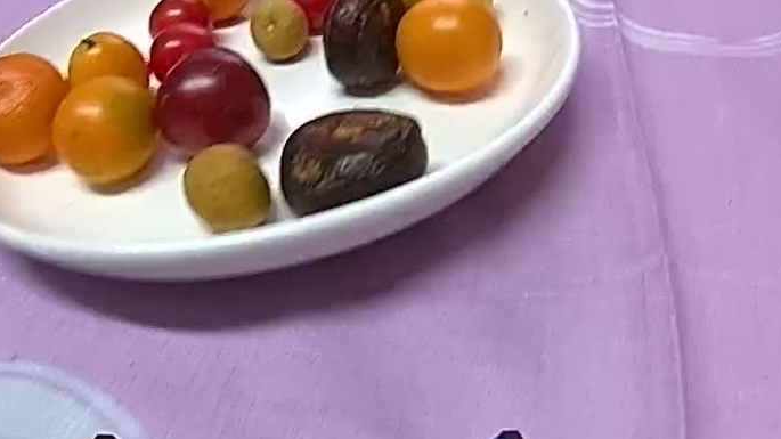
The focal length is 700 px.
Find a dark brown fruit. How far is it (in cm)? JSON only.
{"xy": [343, 154], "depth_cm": 19.1}
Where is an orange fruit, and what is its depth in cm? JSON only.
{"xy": [14, 98], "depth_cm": 24.1}
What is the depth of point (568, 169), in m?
0.219
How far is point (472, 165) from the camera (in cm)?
17.7
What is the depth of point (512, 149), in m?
0.184
